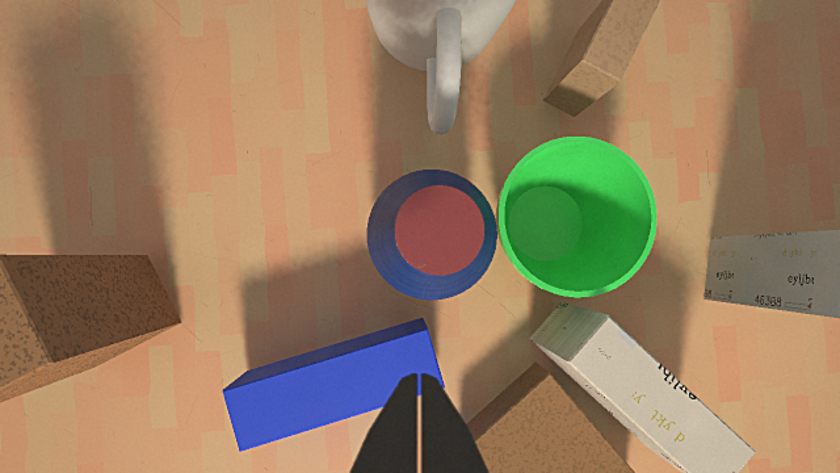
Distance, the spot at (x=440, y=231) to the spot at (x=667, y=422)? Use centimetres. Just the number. 14
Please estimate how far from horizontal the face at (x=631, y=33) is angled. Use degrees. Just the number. 0
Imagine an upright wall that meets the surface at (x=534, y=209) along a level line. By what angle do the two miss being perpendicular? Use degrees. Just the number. 0
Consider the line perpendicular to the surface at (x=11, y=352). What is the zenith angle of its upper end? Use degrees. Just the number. 0
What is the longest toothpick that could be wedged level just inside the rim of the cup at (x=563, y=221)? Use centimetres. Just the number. 7
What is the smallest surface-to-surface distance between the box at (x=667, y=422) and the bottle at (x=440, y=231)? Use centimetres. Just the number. 5
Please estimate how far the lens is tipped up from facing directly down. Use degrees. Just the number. 4
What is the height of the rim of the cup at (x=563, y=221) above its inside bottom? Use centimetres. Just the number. 5
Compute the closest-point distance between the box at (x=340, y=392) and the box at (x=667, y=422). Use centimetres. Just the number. 5
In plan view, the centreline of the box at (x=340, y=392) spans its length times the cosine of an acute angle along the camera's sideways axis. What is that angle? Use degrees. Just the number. 16
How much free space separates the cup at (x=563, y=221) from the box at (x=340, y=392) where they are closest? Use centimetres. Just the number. 5
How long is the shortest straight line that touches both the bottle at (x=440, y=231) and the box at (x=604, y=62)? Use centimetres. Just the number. 8
